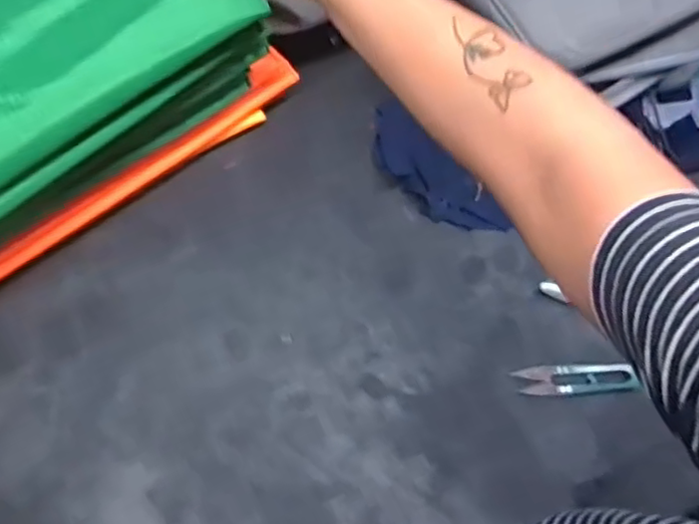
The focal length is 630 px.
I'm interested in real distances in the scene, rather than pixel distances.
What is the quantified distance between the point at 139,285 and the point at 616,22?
1.409ft

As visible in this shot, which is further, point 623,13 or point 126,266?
point 126,266

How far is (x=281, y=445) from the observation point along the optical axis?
0.493 meters

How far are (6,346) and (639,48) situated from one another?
0.577 metres

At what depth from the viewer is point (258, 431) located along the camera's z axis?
494mm

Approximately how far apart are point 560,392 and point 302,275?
0.234 metres

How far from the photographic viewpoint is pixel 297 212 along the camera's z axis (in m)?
0.571

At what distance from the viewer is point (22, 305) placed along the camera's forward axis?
1.738ft

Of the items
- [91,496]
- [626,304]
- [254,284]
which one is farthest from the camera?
[254,284]

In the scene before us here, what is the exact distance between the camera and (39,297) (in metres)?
0.533

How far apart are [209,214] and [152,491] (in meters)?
0.238

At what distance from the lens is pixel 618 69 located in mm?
542

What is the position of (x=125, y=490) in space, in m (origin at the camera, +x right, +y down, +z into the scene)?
(-0.172, 0.175, 0.472)

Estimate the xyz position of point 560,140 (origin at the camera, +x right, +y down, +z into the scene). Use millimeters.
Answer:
(108, -62, 328)

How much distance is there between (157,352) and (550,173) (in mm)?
342

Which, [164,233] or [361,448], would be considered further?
[164,233]

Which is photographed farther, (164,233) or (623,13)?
(164,233)

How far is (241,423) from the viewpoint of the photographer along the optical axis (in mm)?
495

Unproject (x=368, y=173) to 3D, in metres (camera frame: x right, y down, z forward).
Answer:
(0.017, -0.080, 0.575)

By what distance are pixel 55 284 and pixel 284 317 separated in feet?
0.661

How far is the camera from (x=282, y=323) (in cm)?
52.9

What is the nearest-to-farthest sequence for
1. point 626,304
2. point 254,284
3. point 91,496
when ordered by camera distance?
point 626,304 → point 91,496 → point 254,284

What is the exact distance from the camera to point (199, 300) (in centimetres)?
53.3
